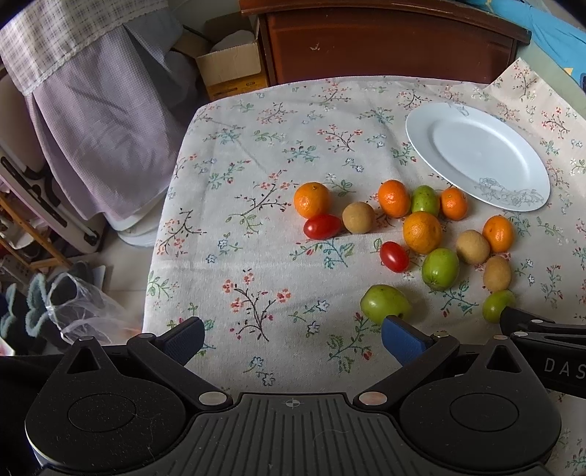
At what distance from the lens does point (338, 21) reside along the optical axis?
0.276 metres

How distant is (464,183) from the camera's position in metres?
0.227

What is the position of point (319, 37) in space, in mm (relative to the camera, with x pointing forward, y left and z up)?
(302, -37, 310)

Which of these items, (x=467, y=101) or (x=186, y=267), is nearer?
(x=186, y=267)

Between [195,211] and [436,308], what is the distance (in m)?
0.232

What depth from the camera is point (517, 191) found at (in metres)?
0.224

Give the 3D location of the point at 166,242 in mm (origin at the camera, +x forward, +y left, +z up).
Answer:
(237, 120, 10)

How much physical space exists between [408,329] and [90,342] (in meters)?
0.133

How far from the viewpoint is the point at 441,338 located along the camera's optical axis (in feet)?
0.297

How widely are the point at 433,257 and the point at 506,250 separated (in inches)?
3.26

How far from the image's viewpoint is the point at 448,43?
0.286m

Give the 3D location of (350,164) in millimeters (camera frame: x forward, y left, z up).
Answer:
(272, -59, 93)

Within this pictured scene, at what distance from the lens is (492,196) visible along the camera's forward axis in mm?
216

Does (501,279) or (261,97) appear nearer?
(501,279)

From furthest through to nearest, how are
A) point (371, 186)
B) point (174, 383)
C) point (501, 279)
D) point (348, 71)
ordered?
point (348, 71)
point (371, 186)
point (501, 279)
point (174, 383)

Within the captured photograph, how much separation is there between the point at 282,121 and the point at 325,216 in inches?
7.36

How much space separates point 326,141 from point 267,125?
8.6cm

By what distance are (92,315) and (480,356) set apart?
0.607 metres

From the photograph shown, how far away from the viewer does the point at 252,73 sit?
1.457 feet

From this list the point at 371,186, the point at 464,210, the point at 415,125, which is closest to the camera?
the point at 464,210

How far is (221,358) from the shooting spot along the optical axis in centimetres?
17.8

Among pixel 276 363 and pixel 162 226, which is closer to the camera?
pixel 276 363

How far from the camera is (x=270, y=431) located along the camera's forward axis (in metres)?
0.050
